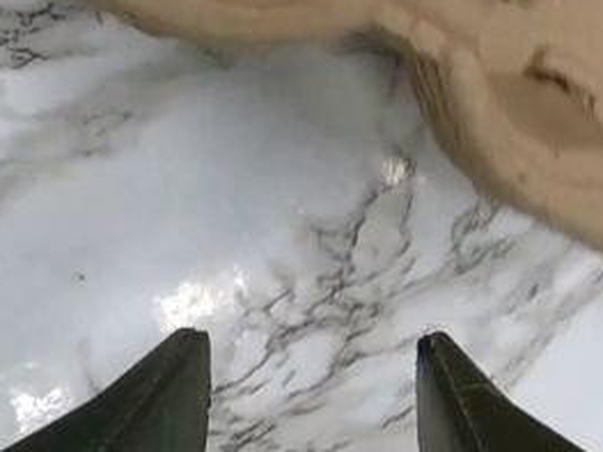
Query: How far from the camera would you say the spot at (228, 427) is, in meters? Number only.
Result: 0.230
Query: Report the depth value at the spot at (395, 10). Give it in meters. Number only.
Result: 0.155
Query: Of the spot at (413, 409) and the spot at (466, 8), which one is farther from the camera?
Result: spot at (413, 409)
